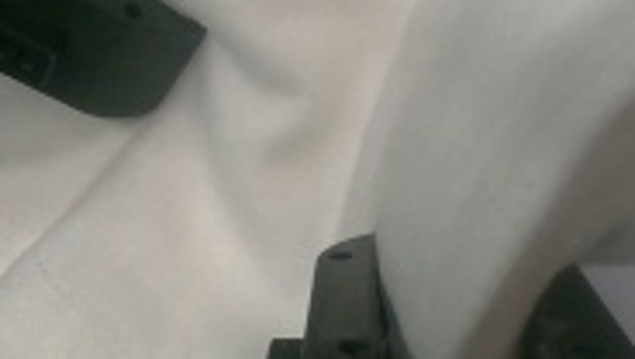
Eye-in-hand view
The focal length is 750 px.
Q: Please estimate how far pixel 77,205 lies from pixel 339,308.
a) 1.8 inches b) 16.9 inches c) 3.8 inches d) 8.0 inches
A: a
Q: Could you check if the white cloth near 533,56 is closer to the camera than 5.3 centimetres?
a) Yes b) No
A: b
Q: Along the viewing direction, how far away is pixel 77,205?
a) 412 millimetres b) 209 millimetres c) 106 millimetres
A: c
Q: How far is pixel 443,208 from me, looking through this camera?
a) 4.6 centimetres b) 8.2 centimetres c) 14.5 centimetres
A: b
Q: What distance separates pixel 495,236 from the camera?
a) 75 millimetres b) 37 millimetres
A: a
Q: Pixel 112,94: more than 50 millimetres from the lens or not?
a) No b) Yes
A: b
